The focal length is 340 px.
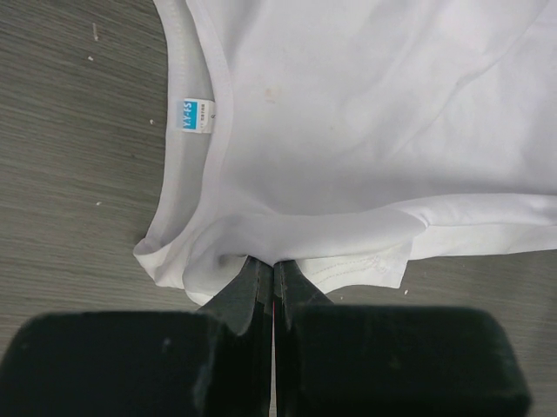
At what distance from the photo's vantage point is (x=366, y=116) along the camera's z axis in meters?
0.306

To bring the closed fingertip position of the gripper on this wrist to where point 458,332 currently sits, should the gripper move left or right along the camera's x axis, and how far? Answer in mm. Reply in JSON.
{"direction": "right", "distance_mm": 21}

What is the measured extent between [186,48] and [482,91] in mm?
292

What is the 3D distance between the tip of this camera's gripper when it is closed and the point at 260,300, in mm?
63

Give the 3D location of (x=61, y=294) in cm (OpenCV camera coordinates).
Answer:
(-16.7, 6.4, 25.9)

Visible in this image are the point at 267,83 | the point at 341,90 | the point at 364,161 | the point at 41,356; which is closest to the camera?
the point at 41,356

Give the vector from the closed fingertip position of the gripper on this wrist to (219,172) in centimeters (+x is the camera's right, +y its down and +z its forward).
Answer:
(-4.4, -4.9, 12.4)

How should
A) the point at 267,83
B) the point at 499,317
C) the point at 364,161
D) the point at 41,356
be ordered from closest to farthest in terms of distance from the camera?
the point at 41,356
the point at 267,83
the point at 364,161
the point at 499,317

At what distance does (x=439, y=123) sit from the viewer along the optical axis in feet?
1.097

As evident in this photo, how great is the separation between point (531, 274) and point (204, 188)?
17.21 inches

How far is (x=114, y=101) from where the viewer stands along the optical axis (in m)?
0.243

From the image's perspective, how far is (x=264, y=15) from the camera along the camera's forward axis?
25.2 centimetres

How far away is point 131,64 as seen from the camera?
24.2 cm

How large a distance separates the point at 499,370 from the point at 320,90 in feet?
0.923

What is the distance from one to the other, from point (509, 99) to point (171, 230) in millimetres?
371

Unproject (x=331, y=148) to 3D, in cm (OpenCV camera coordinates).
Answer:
(4.6, -5.5, 30.4)

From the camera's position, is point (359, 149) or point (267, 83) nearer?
point (267, 83)

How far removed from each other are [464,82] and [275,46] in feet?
0.641

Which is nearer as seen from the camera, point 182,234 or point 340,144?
point 182,234

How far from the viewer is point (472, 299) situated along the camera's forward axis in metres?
0.415

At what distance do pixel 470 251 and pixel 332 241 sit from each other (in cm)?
29.0

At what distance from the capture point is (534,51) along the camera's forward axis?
1.180 feet

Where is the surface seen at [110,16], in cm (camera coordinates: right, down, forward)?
(-11.6, -13.3, 23.1)

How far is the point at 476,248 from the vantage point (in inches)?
14.89

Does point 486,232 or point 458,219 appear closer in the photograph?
point 458,219

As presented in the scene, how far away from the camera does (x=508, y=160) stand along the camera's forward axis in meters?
0.383

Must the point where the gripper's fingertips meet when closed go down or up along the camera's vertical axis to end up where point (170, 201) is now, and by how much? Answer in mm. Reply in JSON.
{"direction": "up", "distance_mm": 25}
